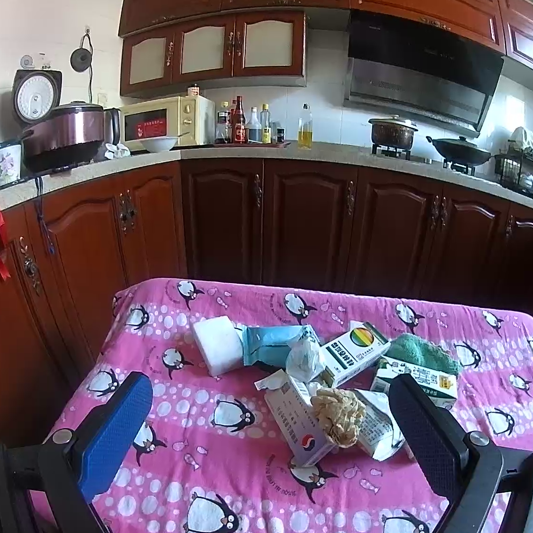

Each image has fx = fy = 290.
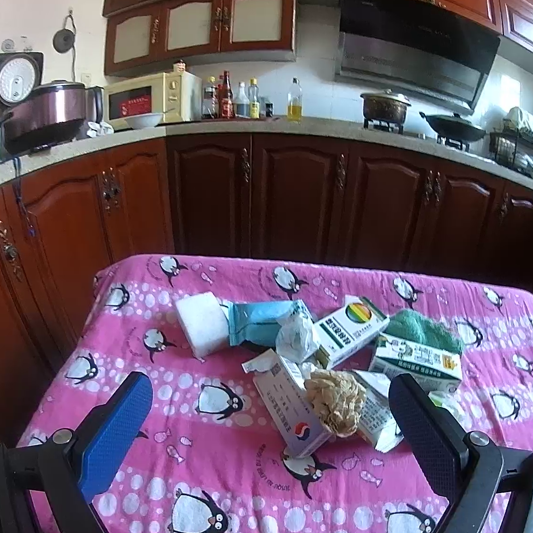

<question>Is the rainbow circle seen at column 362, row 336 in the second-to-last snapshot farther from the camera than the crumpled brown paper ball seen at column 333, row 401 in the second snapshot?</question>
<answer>yes</answer>
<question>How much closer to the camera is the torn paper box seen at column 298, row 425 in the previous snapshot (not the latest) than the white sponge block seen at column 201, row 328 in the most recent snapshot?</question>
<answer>6.8cm</answer>
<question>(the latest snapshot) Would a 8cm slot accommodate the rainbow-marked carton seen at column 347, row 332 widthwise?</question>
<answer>yes</answer>
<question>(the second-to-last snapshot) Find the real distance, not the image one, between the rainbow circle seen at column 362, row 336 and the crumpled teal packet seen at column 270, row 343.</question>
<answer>12.8cm</answer>
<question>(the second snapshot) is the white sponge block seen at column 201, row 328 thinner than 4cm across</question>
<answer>no</answer>
